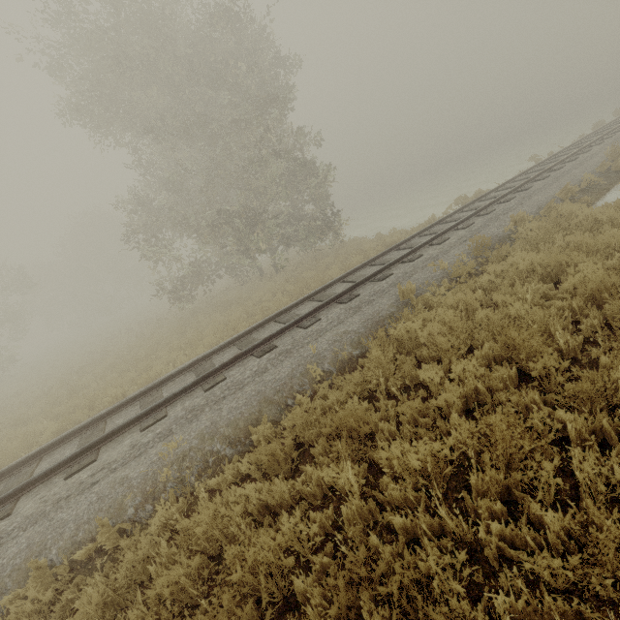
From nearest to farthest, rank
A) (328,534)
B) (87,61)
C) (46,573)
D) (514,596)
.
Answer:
1. (514,596)
2. (328,534)
3. (46,573)
4. (87,61)

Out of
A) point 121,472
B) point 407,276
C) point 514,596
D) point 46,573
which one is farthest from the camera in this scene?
point 407,276

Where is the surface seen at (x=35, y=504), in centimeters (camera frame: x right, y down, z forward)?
(-475, 336, 537)

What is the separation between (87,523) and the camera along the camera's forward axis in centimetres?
464

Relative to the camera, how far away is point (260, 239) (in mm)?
15172

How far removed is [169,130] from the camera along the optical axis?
15.0 m

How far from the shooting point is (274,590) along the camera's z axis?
301 cm

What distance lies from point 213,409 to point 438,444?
446 cm

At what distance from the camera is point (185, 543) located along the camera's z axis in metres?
3.63

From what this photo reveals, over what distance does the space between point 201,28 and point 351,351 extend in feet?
63.0

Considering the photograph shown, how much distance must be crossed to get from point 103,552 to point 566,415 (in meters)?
6.27

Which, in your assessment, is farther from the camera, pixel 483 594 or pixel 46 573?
pixel 46 573

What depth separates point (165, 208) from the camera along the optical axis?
58.3 feet

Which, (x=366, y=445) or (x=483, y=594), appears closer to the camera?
(x=483, y=594)

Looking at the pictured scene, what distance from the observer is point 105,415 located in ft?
25.1

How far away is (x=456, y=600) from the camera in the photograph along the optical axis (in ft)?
7.93

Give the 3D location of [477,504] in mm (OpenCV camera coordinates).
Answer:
(1666, 1936, 3090)

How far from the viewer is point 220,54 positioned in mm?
14875

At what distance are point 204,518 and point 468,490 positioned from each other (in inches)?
121

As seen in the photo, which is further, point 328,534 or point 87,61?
point 87,61

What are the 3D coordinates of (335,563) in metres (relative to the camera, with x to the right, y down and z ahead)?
(0.27, 2.63, 3.21)

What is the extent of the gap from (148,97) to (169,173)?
2.94 metres
